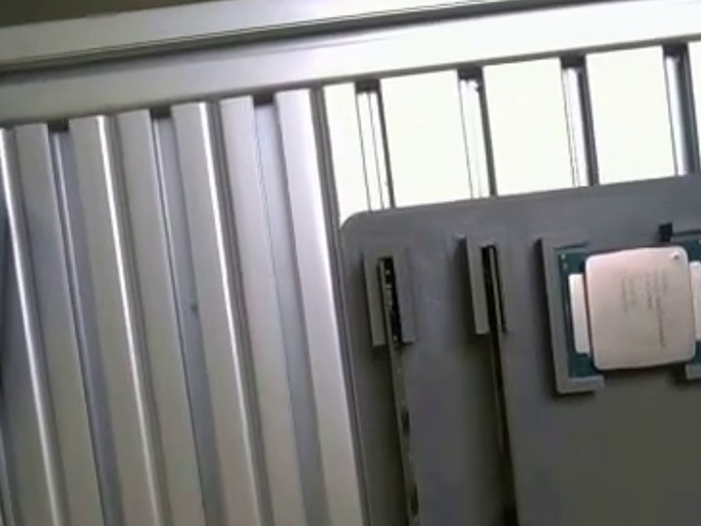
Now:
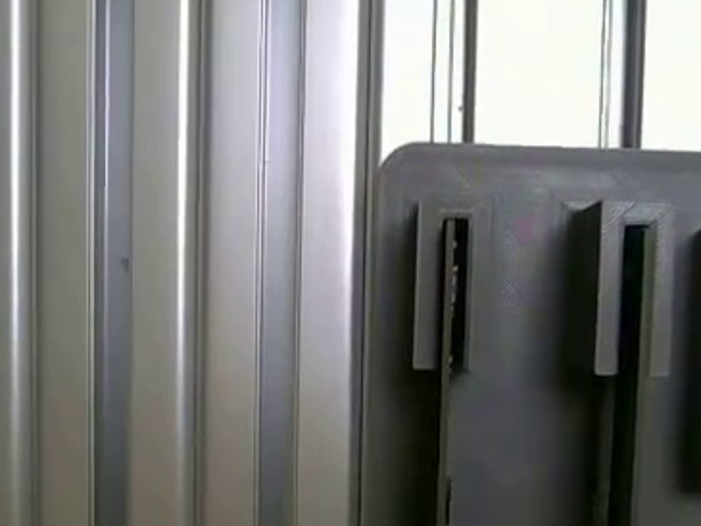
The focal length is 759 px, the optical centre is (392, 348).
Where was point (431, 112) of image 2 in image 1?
[367, 191]
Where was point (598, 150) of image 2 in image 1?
[465, 201]
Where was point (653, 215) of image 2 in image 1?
[495, 239]
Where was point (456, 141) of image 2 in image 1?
[385, 207]
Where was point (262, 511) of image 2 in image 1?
[299, 450]
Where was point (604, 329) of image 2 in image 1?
[478, 307]
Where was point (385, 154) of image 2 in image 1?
[342, 222]
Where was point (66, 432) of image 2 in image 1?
[173, 419]
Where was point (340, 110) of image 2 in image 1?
[311, 198]
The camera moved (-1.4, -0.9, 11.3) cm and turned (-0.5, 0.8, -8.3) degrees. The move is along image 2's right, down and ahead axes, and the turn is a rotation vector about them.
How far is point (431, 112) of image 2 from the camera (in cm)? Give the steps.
Same point in image 1: (367, 191)
Lens distortion: small
With the camera's turn undone = (367, 191) rotated by (0.5, -0.8, 8.3) degrees = (380, 181)
Disparity in y = 181 − 112 = 69 px
Pixels from centre = 181 − 348 = -167 px
Depth = (focal length × move down − pixels from centre × move ahead) / disparity = (759 × (-0.9) − (-167) × 11.3) / 69 = (-683.1 − (-1887.1)) / 69 = 1204 / 69 = 17.4 cm
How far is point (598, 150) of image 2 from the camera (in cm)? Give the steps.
Same point in image 1: (465, 201)
Lens distortion: small
With the camera's turn undone = (465, 201) rotated by (0.5, -0.8, 8.3) degrees = (475, 206)
Disparity in x = 475 − 598 = -123 px
Pixels from centre = 475 − 392 = 83 px
Depth = (focal length × move right − pixels from centre × move ahead) / disparity = (759 × (-1.4) − 83 × 11.3) / (-123) = (-1062.6 − 937.9) / (-123) = -2000.5 / (-123) = 16.3 cm
